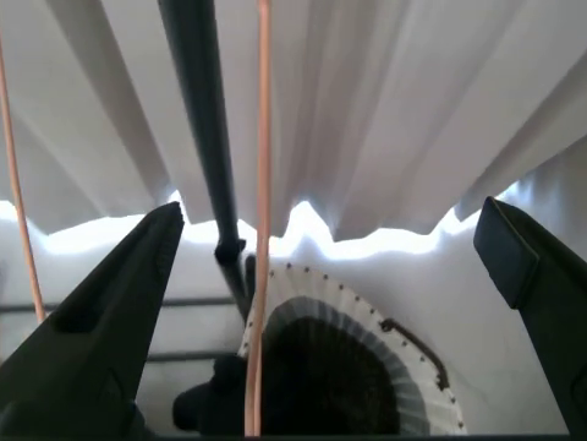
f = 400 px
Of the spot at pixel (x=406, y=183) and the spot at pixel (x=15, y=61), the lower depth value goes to the spot at pixel (x=15, y=61).
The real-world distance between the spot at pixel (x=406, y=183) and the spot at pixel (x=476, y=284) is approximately 0.464 metres.
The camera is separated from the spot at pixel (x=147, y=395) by 1.024 metres.
